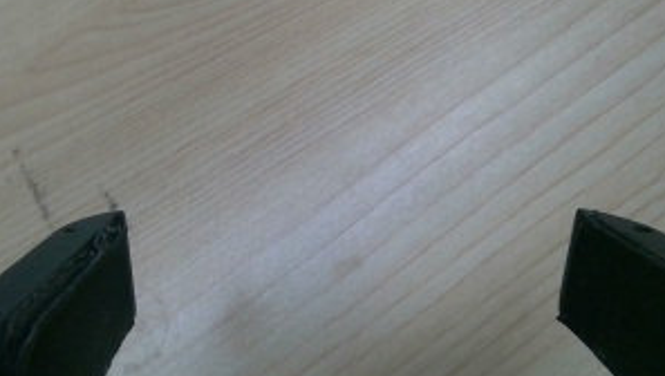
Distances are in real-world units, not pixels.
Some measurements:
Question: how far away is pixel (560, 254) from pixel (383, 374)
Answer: They're about 6.5 cm apart.

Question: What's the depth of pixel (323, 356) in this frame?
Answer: I'd estimate 14.2 cm.

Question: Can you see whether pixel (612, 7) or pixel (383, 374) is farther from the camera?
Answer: Pixel (612, 7), I'd say.

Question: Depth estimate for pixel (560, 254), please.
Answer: Estimated at 15.3 cm.

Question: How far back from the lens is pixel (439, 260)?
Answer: 15.1 cm.

